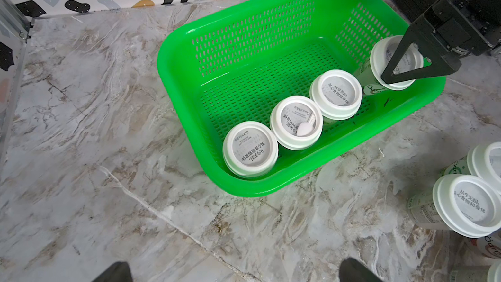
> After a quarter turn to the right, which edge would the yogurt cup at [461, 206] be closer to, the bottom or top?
bottom
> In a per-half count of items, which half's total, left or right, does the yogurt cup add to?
right
